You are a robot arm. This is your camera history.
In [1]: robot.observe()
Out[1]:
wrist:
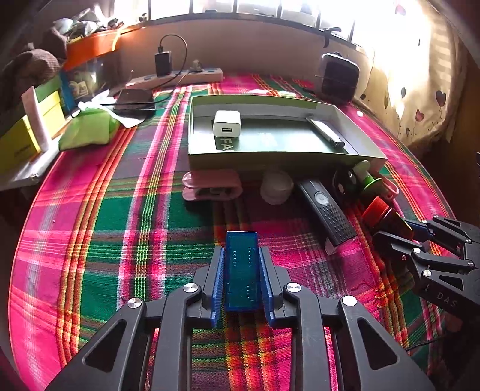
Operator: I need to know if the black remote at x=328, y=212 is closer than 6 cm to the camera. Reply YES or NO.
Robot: NO
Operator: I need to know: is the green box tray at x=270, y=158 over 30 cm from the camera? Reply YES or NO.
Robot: NO
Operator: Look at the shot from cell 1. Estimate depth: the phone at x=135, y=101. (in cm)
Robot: 25.3
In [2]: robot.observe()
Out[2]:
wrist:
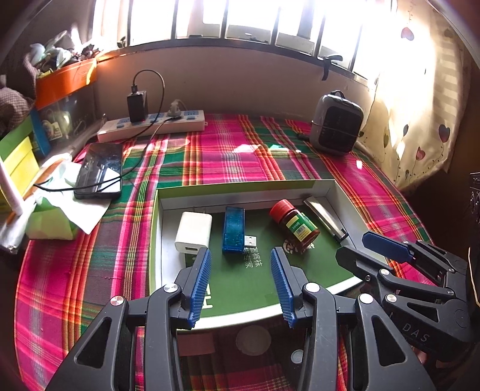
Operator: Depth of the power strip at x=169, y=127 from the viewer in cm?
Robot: 34.9
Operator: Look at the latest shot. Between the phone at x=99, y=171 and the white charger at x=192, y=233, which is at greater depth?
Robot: phone
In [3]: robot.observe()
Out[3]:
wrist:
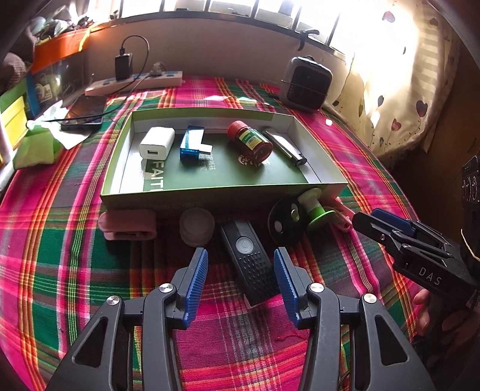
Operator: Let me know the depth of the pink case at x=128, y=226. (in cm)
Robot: 11.6
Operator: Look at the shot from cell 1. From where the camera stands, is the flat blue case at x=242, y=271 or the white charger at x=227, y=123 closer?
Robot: flat blue case
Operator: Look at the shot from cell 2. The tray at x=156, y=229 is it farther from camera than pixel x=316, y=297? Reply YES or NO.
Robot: YES
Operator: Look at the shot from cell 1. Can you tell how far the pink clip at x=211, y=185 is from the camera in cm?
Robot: 14.0
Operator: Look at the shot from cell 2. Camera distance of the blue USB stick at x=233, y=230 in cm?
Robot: 18.9
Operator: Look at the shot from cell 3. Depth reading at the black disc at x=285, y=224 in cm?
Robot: 15.3
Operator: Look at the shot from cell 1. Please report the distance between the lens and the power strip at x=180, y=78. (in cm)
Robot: 36.3
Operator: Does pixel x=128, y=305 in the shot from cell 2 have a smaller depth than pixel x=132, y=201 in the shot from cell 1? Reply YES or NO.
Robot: YES
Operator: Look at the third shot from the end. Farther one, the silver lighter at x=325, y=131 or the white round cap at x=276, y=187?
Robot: silver lighter
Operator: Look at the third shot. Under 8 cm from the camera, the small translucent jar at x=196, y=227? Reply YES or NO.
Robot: NO
